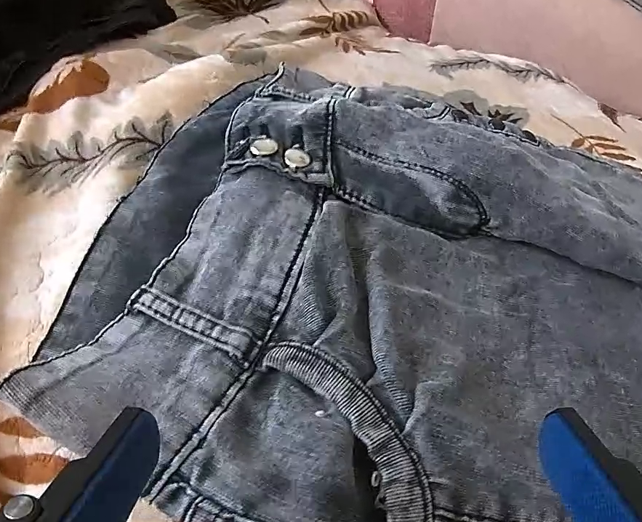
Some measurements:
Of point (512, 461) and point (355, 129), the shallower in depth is point (512, 461).
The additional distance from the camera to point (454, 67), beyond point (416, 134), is 23 centimeters.
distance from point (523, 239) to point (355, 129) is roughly 12 centimeters
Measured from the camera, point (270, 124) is 26 centimeters away.
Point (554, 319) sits 21 centimeters from the camera.
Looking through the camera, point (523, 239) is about 24 centimeters away.
